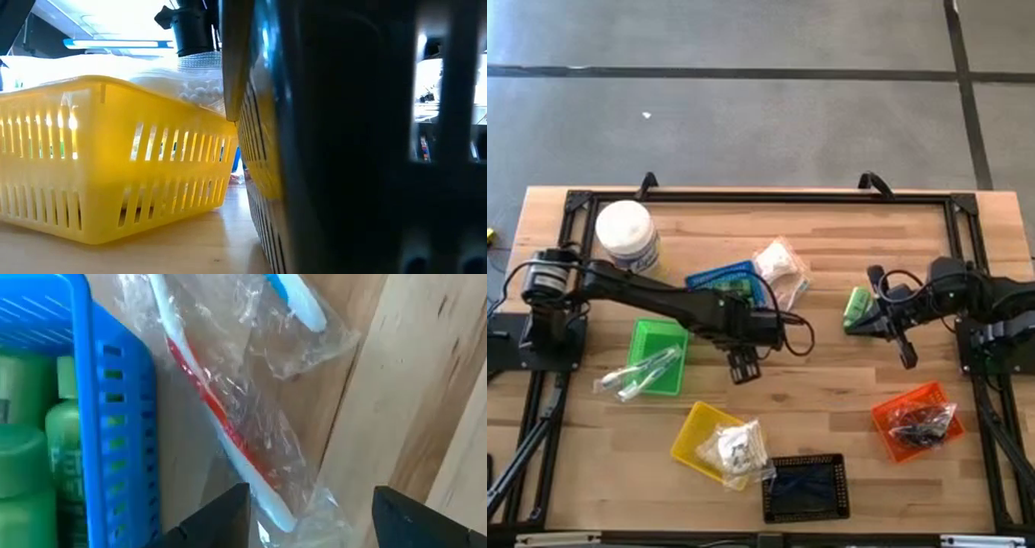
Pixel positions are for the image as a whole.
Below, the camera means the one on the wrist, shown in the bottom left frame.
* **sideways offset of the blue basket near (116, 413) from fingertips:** left 60 millimetres
